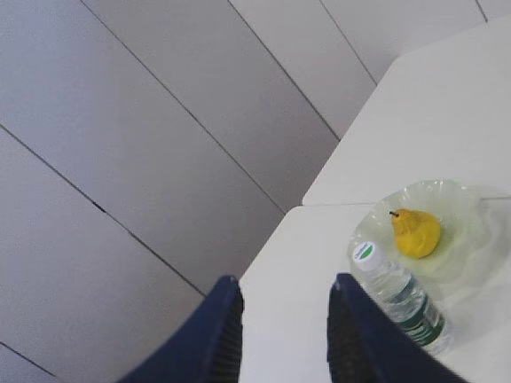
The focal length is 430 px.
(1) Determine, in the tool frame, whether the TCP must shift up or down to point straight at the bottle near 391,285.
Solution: Down
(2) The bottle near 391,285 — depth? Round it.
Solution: 50 cm
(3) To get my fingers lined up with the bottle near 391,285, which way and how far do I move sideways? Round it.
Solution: Right by 13 cm
